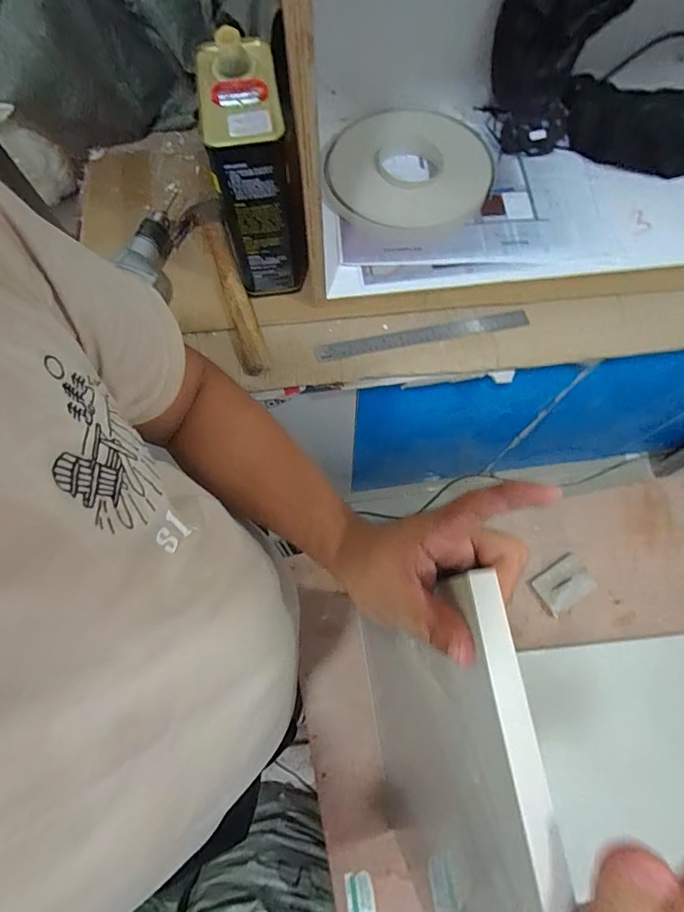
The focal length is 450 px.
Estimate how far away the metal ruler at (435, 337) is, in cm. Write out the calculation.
Opposite edges: (314, 354), (527, 316)
True span ≈ 33.2 cm
Span in pixels = √((527 - 314)² + (354 - 316)²) = 216 px
Depth = focal length · true span / span in pixels = 450 · 33.2 / 216 = 69.2 cm
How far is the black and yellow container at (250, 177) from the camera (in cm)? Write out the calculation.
Opposite edges: (221, 25), (286, 294)
True span ≈ 37.5 cm
Span in pixels = √((286 - 221)² + (294 - 25)²) = 277 px
Depth = focal length · true span / span in pixels = 450 · 37.5 / 277 = 60.9 cm
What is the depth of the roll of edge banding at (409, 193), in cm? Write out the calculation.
Opposite edges: (322, 169), (493, 169)
True span ≈ 27.8 cm
Span in pixels = 493 - 322 = 171 px
Depth = focal length · true span / span in pixels = 450 · 27.8 / 171 = 73.2 cm
